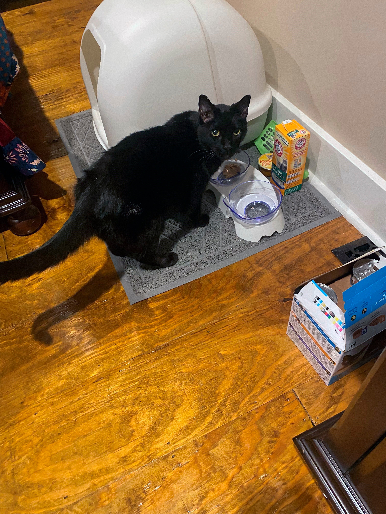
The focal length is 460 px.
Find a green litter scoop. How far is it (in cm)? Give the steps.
Location: (266, 139)
Edges: (261, 153), (274, 120)
Size in pixels = sqrt((274 - 261)^2 + (153 - 120)^2) = 35 px
Real size: about 11.0 cm
Depth = focal length * real size / size in pixels = 460 * 11.0 / 35 = 144.6 cm
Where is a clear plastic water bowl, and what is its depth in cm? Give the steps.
Location: (254, 201)
Edges: (225, 204), (281, 199)
Size in pixels = sqrt((281 - 225)^2 + (204 - 199)^2) = 56 px
Real size: about 15.4 cm
Depth = focal length * real size / size in pixels = 460 * 15.4 / 56 = 126.5 cm
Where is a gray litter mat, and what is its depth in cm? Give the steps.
Location: (187, 237)
Edges: (76, 173), (337, 217)
Size in pixels = sqrt((337 - 76)^2 + (217 - 173)^2) = 265 px
Real size: about 71.0 cm
Depth = focal length * real size / size in pixels = 460 * 71.0 / 265 = 123.2 cm
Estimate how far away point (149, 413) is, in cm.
97.9
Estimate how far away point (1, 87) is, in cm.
154.2
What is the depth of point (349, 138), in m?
1.14
